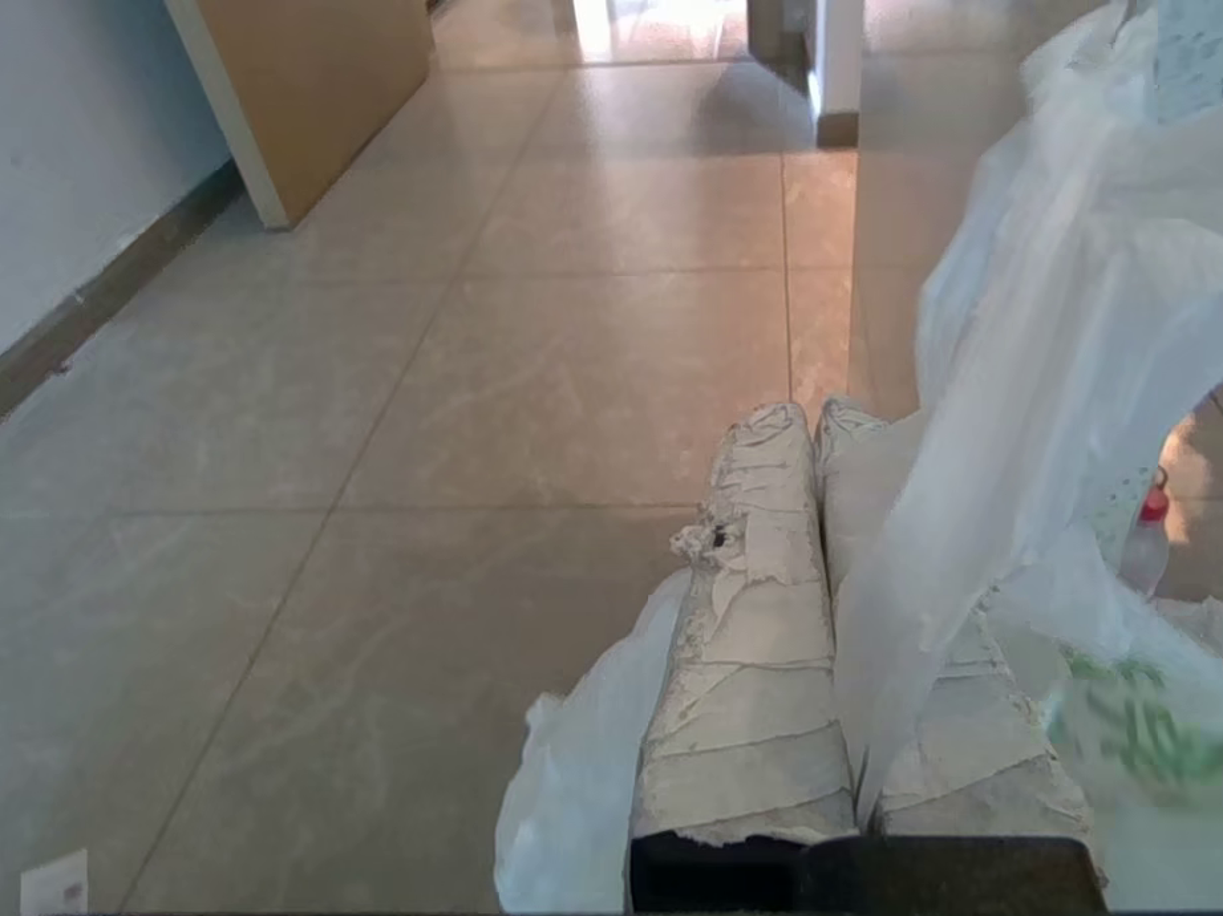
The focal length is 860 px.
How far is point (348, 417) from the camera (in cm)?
127.3
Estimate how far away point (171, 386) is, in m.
1.352
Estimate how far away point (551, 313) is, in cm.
146.4
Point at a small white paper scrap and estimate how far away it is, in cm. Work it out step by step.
Pixel: (53, 882)
Edges: (20, 889), (88, 881)
Apparent span = sqrt((88 - 20)^2 + (889 - 881)^2) = 68 px
Real span ≈ 6.0 cm
Distance = focal length * real span / apparent span = 860 * 6.0 / 68 = 75.9 cm
